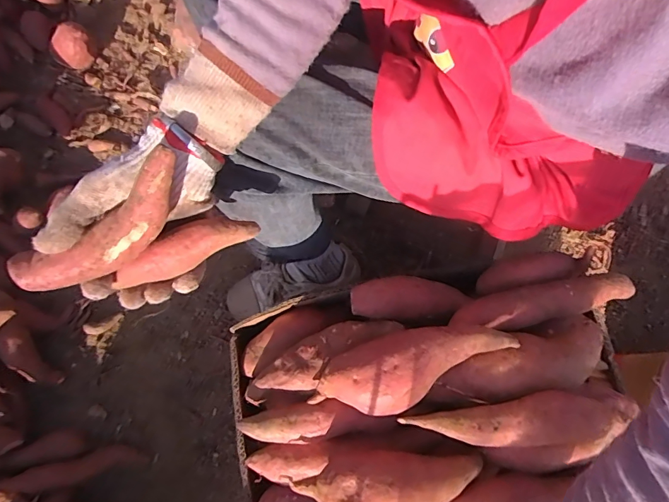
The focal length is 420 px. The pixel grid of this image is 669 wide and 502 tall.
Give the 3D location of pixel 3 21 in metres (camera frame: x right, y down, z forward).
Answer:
(-0.654, -0.453, 0.836)

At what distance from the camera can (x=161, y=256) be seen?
1.141 ft

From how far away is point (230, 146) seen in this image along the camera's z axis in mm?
353

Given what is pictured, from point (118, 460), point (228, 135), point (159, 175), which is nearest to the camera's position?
point (159, 175)

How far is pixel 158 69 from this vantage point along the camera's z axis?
0.869 m

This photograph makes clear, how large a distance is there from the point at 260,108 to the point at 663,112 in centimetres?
26.6

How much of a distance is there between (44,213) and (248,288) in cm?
37.1

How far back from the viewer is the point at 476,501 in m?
0.375

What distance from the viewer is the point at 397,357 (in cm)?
37.8

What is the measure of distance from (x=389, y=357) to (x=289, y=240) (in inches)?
8.31

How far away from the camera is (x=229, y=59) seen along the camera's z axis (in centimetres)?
32.0

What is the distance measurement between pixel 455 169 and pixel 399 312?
0.161 meters

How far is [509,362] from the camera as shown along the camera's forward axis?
399mm

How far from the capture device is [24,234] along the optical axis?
2.478 feet

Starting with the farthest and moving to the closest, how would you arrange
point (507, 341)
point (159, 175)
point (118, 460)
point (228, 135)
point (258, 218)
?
point (118, 460) → point (258, 218) → point (507, 341) → point (228, 135) → point (159, 175)

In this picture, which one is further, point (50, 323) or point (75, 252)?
point (50, 323)

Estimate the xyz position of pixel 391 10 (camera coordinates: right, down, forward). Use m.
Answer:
(0.059, -0.249, 0.435)

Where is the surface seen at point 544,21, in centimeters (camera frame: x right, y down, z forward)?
(8.8, -9.6, 17.6)

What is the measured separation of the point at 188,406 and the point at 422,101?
60.8 cm

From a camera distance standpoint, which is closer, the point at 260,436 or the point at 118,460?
the point at 260,436

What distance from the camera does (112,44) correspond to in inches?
34.31

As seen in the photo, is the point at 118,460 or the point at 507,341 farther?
the point at 118,460

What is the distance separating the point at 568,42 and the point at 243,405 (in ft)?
1.406
